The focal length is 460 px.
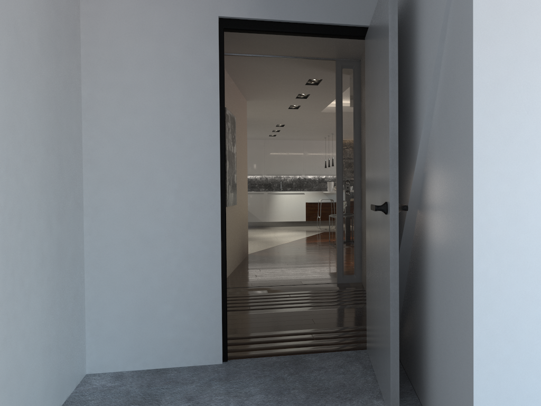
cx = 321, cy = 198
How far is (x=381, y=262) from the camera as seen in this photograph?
2.35 metres

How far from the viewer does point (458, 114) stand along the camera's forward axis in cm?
165

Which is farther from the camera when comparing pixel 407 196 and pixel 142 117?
pixel 142 117

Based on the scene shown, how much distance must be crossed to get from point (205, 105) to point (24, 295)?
1.39m

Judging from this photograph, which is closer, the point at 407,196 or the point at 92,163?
the point at 407,196

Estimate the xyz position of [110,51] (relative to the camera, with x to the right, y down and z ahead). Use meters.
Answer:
(-1.21, -0.84, 2.67)

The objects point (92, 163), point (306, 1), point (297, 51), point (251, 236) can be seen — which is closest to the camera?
point (92, 163)

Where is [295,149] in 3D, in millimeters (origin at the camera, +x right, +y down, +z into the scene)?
(-775, -1418, 13592)

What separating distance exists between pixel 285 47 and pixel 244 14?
1963 millimetres

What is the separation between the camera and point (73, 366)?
2461 millimetres

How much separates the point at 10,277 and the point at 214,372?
1.28m

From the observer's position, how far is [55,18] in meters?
2.26

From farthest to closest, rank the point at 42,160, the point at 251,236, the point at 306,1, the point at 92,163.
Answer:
the point at 251,236
the point at 306,1
the point at 92,163
the point at 42,160

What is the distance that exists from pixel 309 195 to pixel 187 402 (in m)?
11.1

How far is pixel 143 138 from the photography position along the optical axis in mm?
2711

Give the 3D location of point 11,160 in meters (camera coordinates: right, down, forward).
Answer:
(-1.19, -0.15, 1.78)

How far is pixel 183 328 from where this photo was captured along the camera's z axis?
109 inches

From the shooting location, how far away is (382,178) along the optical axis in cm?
229

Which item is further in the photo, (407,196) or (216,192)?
(216,192)

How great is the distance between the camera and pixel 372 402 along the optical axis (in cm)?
230

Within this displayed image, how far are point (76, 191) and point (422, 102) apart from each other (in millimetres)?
1888

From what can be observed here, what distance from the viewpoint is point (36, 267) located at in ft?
6.56

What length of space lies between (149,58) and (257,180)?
36.3ft
